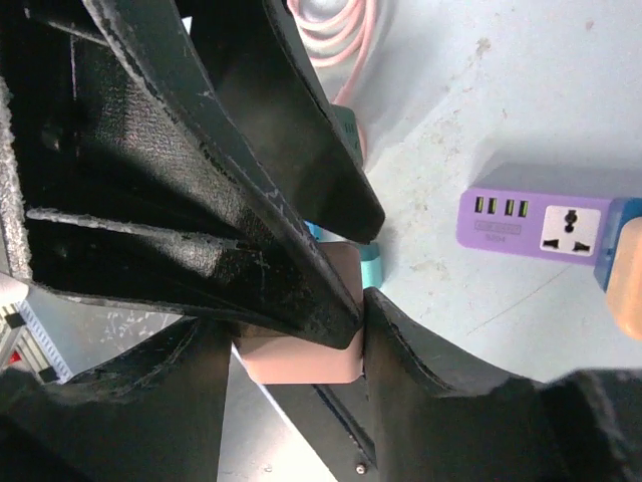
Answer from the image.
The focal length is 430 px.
<question>The spot at pixel [70, 322] and the spot at pixel [61, 83]: which of them is farther from the lens?</question>
<answer>The spot at pixel [70, 322] sits farther back.</answer>
<question>I want to know how far the spot at pixel [8, 39] is from the camera.</question>
<answer>That's 66 mm.</answer>
<question>Would you say the spot at pixel [592, 153] lies more than 800 mm from where the camera is?</question>
<answer>No</answer>
<question>What's the depth to the spot at pixel [276, 133]?</question>
<answer>About 143 mm from the camera.</answer>
<question>In this picture, how far from the camera is the spot at pixel [349, 104]?</question>
<answer>409 mm or so.</answer>
<question>distance from the spot at pixel [70, 322] to the spot at pixel [349, 104]?</question>
<answer>Somewhere around 580 mm.</answer>
<question>Please compute the straight-line distance between the spot at pixel [276, 133] and the spot at pixel [592, 153].</question>
<answer>Straight line: 288 mm.</answer>
